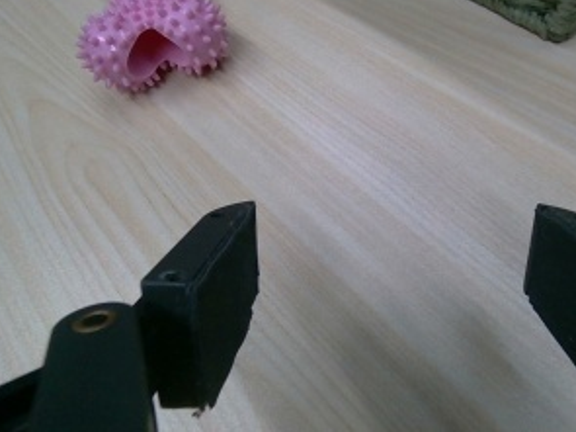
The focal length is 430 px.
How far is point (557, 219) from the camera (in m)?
0.09
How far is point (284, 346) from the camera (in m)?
0.13
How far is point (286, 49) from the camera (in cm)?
18.8
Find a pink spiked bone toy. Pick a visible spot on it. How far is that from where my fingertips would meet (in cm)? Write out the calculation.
Where the fingertips would meet: pixel (384, 222), depth ≈ 11.2 cm
Pink spiked bone toy: pixel (157, 30), depth ≈ 17.5 cm
Forward = object depth - fingertip depth = 17.5 - 11.2 = 6.3 cm
Right of the fingertips ≈ -8.9 cm
Down from the fingertips ≈ -7.5 cm
Distance = √(forward² + right² + down²) = √(6.3² + (-8.9)² + (-7.5)²) = 13.2 cm
